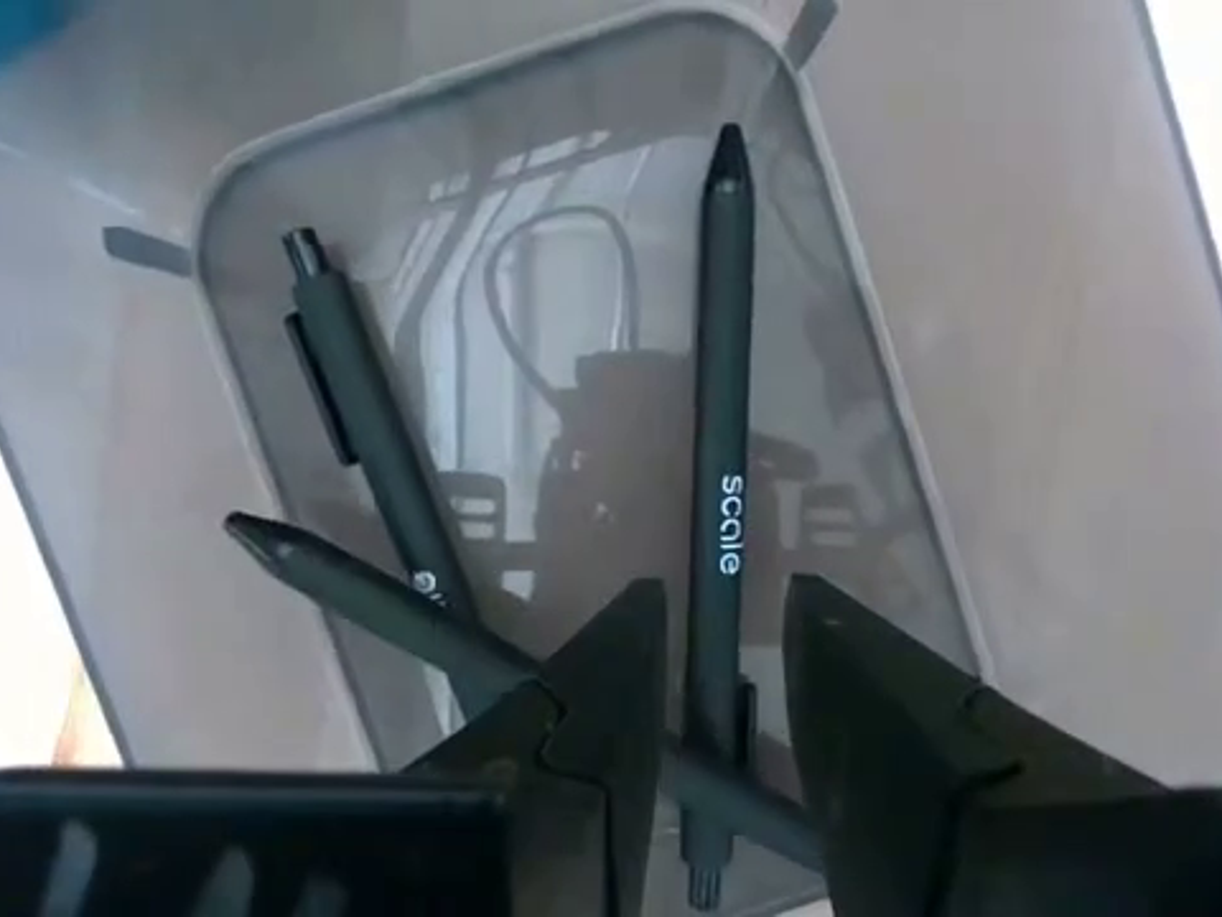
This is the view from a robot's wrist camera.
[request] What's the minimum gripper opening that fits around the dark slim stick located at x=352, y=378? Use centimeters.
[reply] approximately 1.2 centimeters
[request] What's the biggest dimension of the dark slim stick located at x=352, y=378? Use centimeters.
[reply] approximately 8.0 centimeters
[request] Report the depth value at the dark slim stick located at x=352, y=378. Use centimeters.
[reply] approximately 15.7 centimeters
